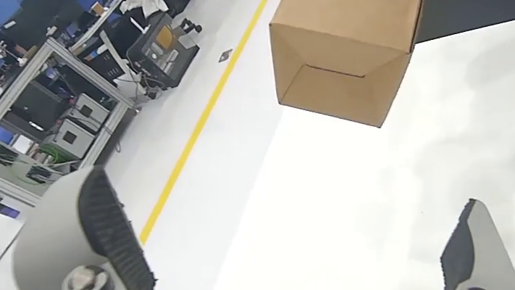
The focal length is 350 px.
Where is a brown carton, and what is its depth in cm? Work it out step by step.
Pixel: (341, 40)
Edge pixels: (275, 13), (413, 44)
Span in the image = √((413 − 275)² + (44 − 13)²) = 141 px
Real span ≈ 8.4 cm
Depth = focal length × real span / span in the image = 350 × 8.4 / 141 = 20.9 cm
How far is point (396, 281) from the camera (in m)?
0.448
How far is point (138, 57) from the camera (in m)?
2.838
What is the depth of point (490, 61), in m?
0.525
